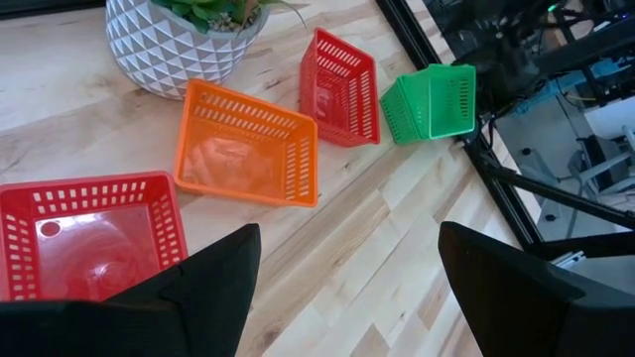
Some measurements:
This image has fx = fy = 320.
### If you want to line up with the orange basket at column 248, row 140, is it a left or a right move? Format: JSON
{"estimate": "left"}

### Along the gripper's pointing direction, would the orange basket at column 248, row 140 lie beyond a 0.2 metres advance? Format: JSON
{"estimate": true}

